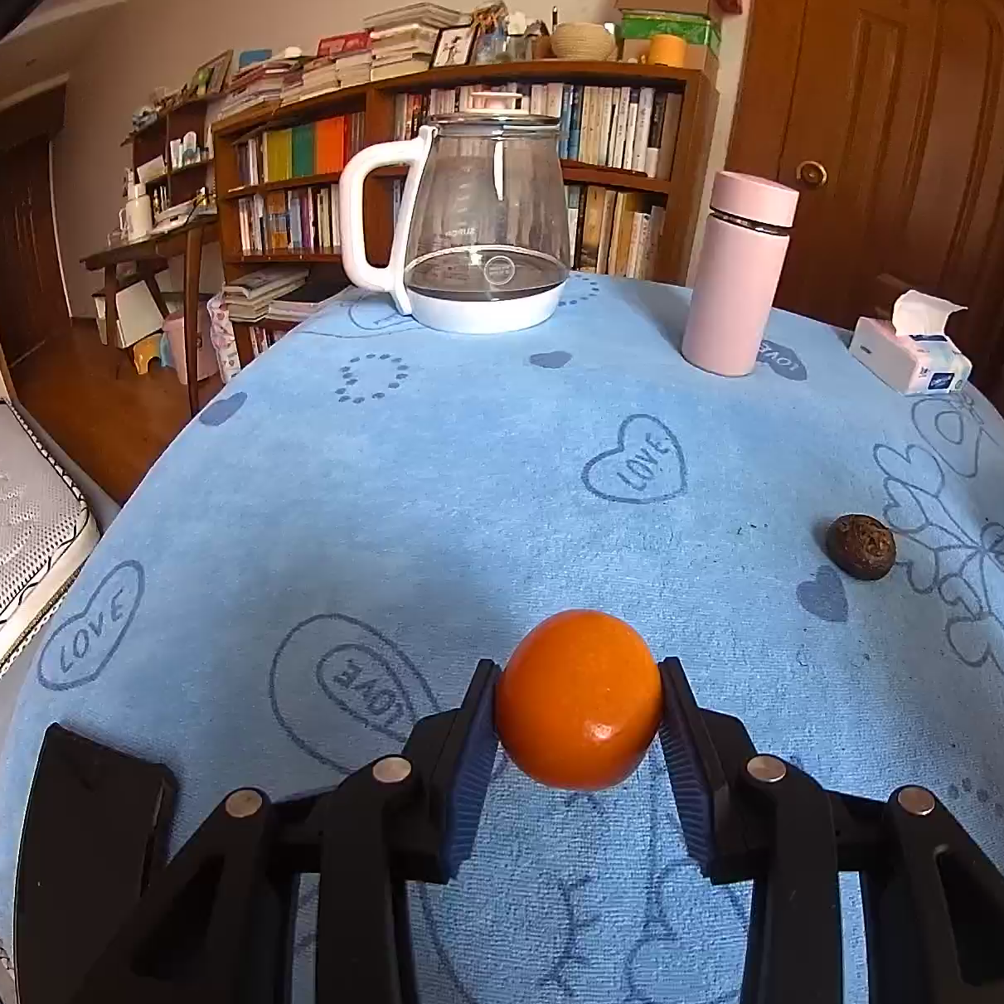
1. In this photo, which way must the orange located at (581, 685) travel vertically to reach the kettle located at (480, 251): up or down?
up
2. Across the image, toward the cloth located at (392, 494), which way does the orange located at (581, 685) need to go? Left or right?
left
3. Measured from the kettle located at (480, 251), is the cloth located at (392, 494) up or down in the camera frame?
down
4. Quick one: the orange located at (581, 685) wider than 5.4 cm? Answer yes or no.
No
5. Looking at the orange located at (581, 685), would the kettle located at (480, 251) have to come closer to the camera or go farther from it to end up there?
closer
